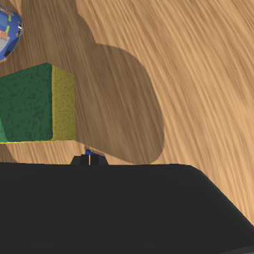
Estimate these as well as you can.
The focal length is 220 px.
extra depth of point (x=55, y=150) over point (x=29, y=100): 1.4 inches
extra depth of point (x=48, y=16) over point (x=144, y=92): 1.5 inches
measured depth of the sponge at (x=28, y=106): 6.3 inches
point (x=191, y=19) camera depth: 6.4 inches
range the sponge at (x=28, y=106) to point (x=48, y=16): 4.6 inches
